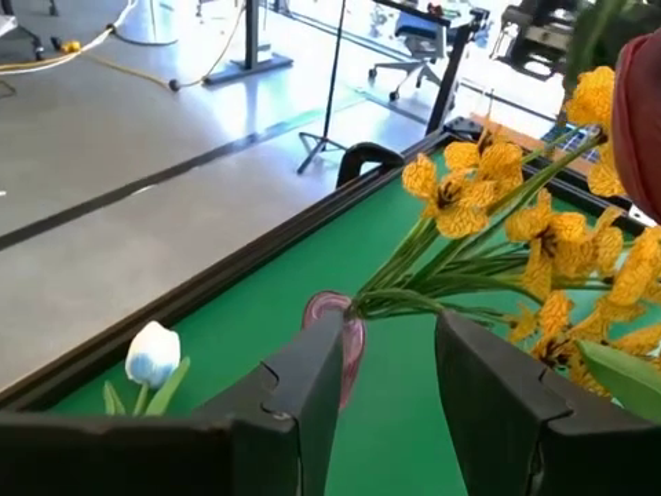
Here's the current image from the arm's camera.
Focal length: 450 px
camera range to pixel (365, 55) (centimetres):
338
measured depth of pixel (400, 466) (centimetres):
31
viewer distance to pixel (380, 109) (centimetres):
275
distance from camera to pixel (336, 361) (centimetres):
8
pixel (336, 361) ↔ pixel (380, 109) distance (centimetres):
283
pixel (267, 321) distance to camera (centimetres):
39
foreground pick, pixel (466, 40) vs pixel (544, 229):
pixel (544, 229)
